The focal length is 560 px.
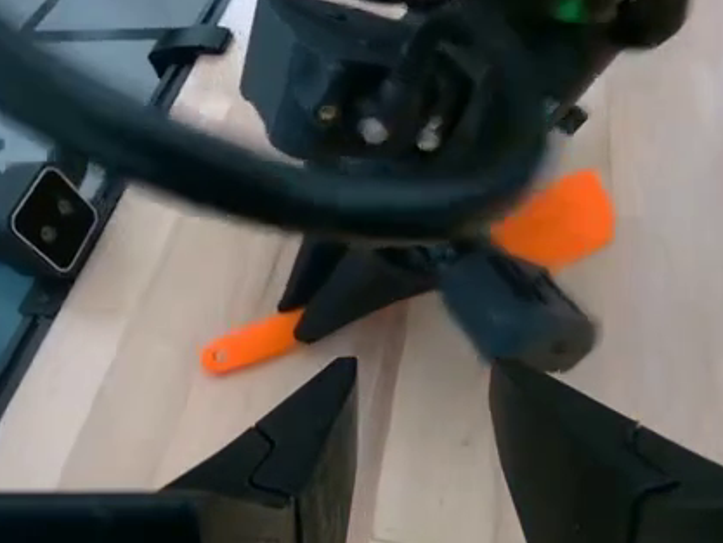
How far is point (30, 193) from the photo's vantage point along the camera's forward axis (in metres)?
0.278

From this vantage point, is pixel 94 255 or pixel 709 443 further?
pixel 94 255

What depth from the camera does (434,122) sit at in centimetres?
14.7

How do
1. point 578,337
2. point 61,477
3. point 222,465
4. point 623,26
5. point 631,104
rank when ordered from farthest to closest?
1. point 631,104
2. point 61,477
3. point 578,337
4. point 623,26
5. point 222,465

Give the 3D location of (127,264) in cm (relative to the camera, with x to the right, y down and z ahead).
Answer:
(-12.8, -0.4, 30.9)

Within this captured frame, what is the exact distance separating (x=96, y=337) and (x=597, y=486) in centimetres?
27.3

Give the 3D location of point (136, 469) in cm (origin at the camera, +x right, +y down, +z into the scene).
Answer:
(-9.7, 8.6, 24.1)

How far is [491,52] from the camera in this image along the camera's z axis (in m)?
0.135

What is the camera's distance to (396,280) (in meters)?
0.228

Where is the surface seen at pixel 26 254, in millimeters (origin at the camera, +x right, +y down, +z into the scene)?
(-167, -9, 281)

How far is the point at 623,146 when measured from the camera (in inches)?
11.80

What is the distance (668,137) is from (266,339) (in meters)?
0.236

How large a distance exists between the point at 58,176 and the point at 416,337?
7.98 inches

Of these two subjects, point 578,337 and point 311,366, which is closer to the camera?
point 578,337

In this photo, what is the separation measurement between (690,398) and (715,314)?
4.2 centimetres

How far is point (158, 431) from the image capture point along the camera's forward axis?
250mm

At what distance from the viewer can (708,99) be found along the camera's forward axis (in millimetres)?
309

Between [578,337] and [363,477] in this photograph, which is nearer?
[578,337]

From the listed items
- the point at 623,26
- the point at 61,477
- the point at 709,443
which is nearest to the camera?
the point at 623,26

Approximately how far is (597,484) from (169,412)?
225mm

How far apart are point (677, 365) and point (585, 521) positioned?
189 mm

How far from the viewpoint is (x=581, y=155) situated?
11.86 inches

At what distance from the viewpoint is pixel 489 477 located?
215mm
